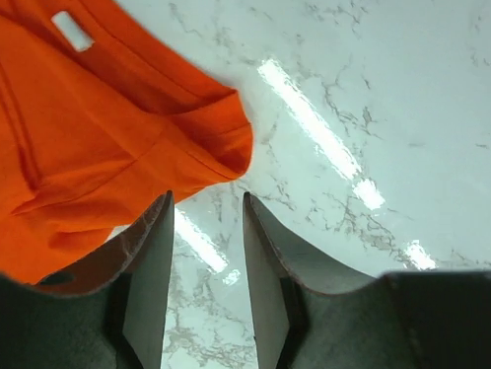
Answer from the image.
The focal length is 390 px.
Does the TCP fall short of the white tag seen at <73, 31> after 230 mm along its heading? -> No.
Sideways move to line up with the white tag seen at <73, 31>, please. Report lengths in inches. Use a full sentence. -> The lateral move that lines the hand up with the white tag seen at <73, 31> is 3 in left.
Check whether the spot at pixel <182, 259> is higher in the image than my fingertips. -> No.
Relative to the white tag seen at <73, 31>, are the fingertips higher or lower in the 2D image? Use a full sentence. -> The fingertips are lower in the 2D image.
